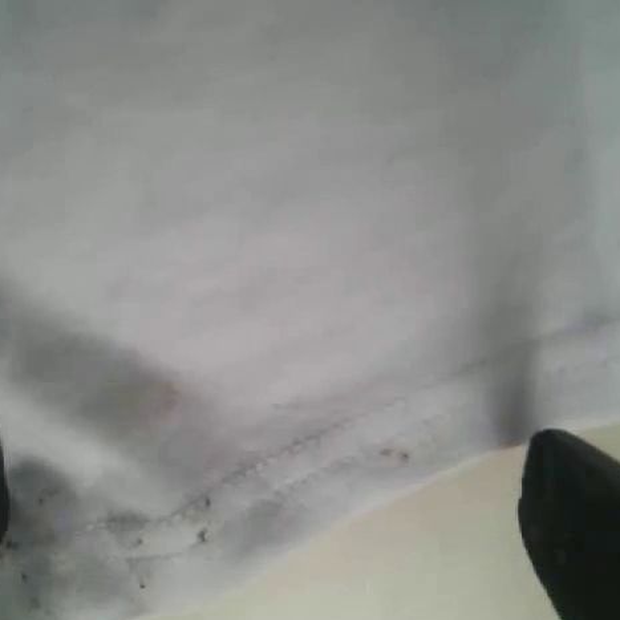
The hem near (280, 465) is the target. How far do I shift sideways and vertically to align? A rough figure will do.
right by 0.00m, down by 0.01m
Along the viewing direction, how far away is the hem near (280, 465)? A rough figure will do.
around 0.14m
